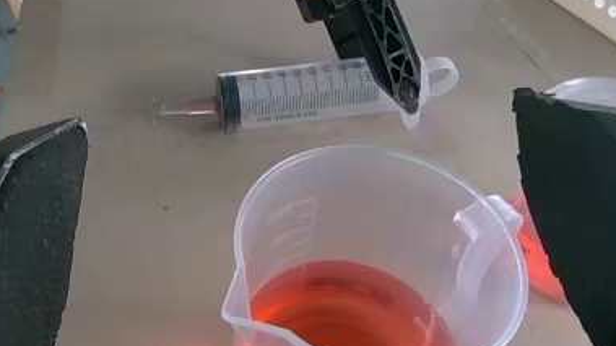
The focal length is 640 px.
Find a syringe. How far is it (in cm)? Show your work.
Location: (338, 88)
Edges: (276, 68), (282, 123)
Size in the image = √((282 - 276)² + (123 - 68)²) = 55 px
Real size ≈ 3.4 cm
Distance from the camera = focal length × real size / size in the image = 640 × 3.4 / 55 = 39.6 cm
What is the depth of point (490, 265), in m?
0.22
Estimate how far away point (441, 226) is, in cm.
23.8
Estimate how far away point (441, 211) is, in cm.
23.6
